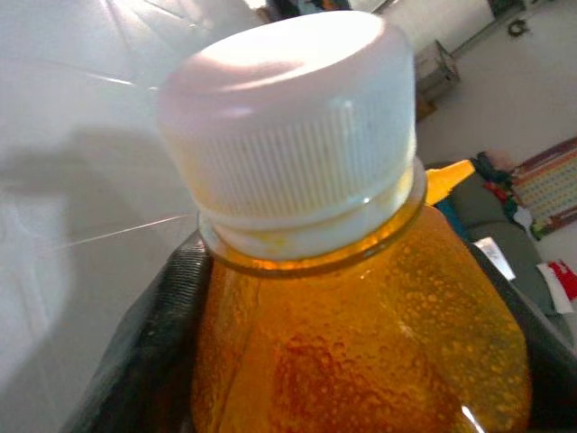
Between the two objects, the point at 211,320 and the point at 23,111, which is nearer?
the point at 211,320

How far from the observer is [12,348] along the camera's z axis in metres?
0.11

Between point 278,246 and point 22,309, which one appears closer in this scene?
point 278,246

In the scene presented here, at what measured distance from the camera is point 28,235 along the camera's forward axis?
13.7 cm

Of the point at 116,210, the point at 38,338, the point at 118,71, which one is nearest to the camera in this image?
the point at 38,338

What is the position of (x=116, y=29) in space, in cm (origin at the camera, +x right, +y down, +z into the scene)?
(-12.7, -13.7, 26.4)

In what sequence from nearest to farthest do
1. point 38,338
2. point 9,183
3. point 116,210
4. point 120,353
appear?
1. point 120,353
2. point 38,338
3. point 9,183
4. point 116,210

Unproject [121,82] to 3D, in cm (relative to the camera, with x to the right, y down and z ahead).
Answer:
(-11.1, -8.8, 23.8)

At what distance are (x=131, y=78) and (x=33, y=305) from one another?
0.18m

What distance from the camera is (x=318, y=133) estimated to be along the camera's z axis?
0.06 meters

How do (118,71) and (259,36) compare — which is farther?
(118,71)

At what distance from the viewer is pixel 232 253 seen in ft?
0.22

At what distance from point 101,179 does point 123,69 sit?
0.348 feet

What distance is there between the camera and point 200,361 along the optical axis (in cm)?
6.3

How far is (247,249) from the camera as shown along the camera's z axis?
6.4 cm

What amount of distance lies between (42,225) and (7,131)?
4.8 centimetres

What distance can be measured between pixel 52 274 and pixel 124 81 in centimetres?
15.6

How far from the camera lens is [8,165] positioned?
14.8cm

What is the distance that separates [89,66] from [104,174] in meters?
0.08

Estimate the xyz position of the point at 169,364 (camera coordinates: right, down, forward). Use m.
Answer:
(-0.019, 0.023, 0.057)

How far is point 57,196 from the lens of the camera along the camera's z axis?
15.8cm

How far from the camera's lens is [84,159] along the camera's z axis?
181mm
